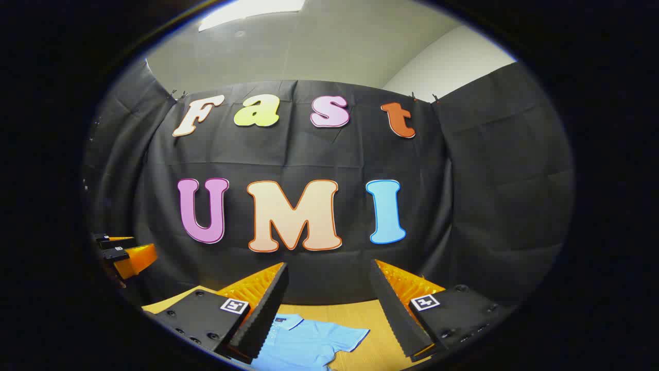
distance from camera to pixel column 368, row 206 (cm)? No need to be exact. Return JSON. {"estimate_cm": 66}
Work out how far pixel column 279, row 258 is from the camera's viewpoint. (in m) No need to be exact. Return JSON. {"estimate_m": 0.56}
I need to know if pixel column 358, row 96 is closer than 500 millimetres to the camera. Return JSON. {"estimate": false}
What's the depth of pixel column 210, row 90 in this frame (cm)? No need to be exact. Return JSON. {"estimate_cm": 60}
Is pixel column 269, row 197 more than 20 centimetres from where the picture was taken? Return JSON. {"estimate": true}
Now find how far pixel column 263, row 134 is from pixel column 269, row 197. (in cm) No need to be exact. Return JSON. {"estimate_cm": 33}
